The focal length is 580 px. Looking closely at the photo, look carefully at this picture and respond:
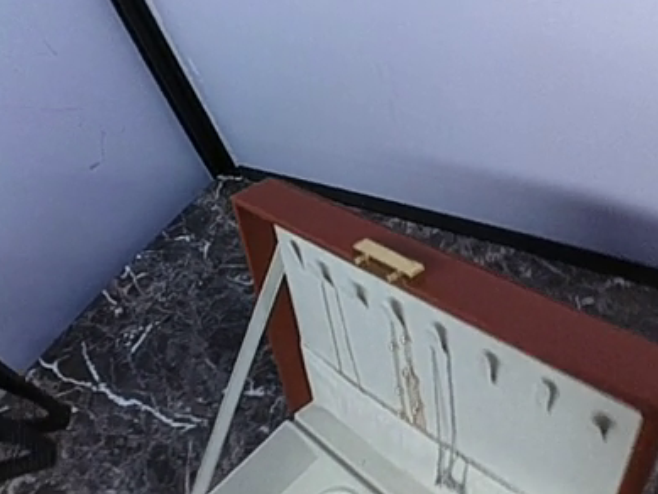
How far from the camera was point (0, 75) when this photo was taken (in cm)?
58.4

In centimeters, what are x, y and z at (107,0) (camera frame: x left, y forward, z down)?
(28.4, 65.7, -31.1)

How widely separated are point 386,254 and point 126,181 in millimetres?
604

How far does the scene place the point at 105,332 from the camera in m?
0.633

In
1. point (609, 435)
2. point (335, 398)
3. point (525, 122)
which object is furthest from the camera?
point (525, 122)

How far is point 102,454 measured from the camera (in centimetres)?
50.1

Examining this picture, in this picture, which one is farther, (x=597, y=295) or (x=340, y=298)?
(x=597, y=295)

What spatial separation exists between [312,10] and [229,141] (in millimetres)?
328

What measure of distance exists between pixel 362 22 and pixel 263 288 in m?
0.264

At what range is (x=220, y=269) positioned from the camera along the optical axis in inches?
25.06

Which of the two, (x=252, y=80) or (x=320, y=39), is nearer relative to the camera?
(x=320, y=39)

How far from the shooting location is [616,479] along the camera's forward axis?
0.602 feet

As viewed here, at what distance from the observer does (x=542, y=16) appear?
355 millimetres

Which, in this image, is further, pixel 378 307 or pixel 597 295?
pixel 597 295

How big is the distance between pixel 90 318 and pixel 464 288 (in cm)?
57.3

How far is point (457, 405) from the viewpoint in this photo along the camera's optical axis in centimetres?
25.3

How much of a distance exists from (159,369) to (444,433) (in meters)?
0.364

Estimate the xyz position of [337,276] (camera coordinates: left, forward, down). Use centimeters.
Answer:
(-0.4, 28.3, 1.4)

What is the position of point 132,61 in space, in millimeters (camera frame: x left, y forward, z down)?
(259, 707, -242)

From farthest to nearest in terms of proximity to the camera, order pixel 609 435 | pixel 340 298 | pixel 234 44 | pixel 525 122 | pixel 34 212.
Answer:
1. pixel 34 212
2. pixel 234 44
3. pixel 525 122
4. pixel 340 298
5. pixel 609 435

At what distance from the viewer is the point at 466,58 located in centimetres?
42.7

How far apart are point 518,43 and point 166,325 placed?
44.3cm

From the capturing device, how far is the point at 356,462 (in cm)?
34.2
